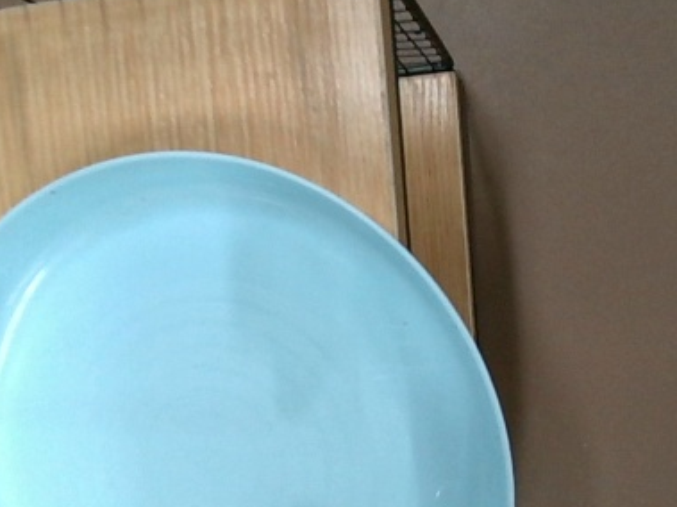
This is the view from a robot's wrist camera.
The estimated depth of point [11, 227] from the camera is 8.1 inches.
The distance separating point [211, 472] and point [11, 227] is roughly 3.5 inches.
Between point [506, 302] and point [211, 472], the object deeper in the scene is point [506, 302].
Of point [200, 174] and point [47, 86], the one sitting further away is point [47, 86].
